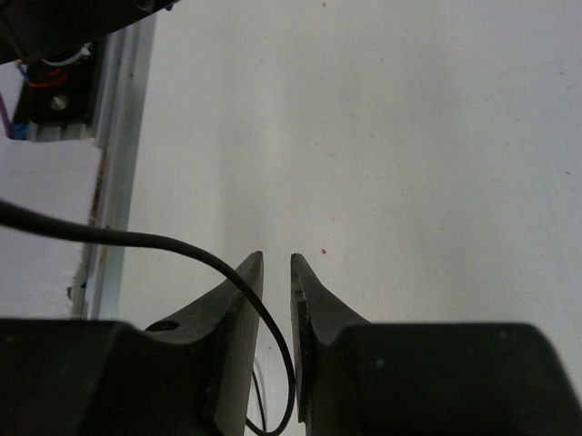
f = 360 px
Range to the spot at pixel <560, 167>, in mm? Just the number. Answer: 319
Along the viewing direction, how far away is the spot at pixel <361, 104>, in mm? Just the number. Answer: 364
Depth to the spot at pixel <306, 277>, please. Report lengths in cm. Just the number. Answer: 11.4
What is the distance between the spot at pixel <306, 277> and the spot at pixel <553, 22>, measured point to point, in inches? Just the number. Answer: 17.2
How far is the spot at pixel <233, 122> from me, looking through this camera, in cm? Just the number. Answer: 37.5
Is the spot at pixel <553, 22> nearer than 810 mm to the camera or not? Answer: yes
